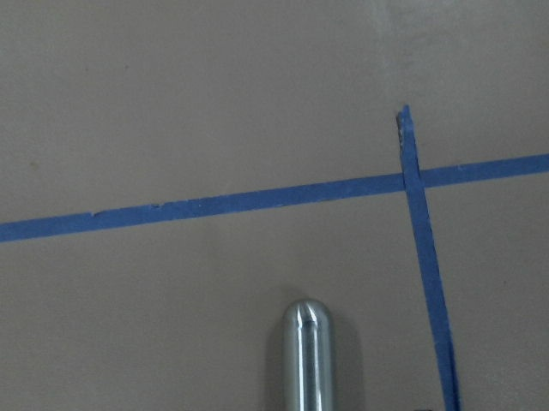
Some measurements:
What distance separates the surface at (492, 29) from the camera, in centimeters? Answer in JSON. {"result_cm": 22.3}
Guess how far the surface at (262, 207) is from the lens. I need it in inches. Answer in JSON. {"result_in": 8.1}
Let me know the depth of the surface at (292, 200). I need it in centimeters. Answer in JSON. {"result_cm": 20.8}
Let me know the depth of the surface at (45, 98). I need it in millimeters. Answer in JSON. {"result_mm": 210}
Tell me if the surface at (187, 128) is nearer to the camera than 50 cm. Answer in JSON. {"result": true}
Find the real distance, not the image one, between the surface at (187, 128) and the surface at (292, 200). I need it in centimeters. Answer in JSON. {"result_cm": 6.8}
